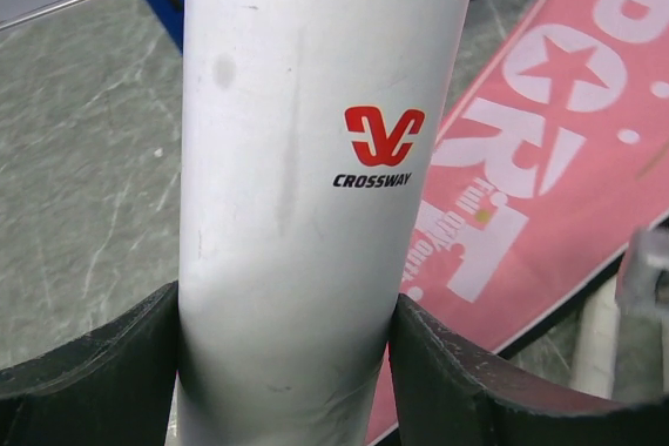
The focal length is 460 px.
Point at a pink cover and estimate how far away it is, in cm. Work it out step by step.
Location: (560, 154)
Opposite edges: (480, 76), (662, 219)
Span in the image = sqrt((662 - 480)^2 + (219 - 76)^2) = 231 px
Physical span: about 19.4 cm
Depth = focal length * physical span / span in the image = 460 * 19.4 / 231 = 38.6 cm
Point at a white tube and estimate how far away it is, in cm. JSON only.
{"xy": [299, 208], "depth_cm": 9.6}
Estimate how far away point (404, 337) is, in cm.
12.1
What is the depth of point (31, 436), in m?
0.062
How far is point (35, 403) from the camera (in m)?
0.063
